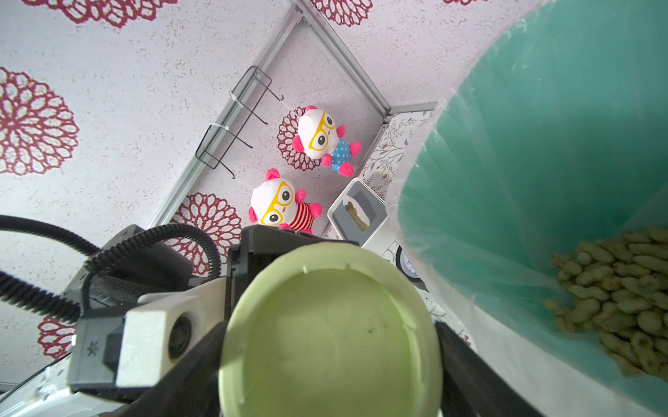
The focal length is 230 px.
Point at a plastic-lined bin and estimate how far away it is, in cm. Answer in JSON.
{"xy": [524, 162], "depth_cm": 22.5}
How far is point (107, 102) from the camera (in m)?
0.467
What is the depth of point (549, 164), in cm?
22.9
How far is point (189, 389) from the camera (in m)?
0.068
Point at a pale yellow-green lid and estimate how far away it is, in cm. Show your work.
Position in the image: (331, 332)
Edge pixels: (227, 329), (435, 329)
Size in the image = 435 - 227 = 208 px
Physical size: about 6.9 cm
Depth = focal length * physical size / size in the image = 230 * 6.9 / 208 = 7.6 cm
